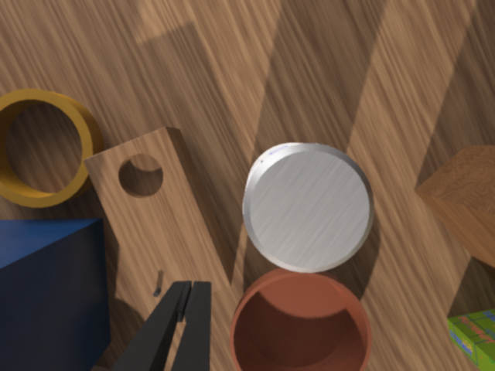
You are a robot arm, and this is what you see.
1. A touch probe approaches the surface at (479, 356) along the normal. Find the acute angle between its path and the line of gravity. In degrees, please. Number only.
90
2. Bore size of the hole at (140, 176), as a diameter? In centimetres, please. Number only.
3.2
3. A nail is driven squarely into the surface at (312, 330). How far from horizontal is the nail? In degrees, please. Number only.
90
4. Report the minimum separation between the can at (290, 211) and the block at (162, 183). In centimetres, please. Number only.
3.1
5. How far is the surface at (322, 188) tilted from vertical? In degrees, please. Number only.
90
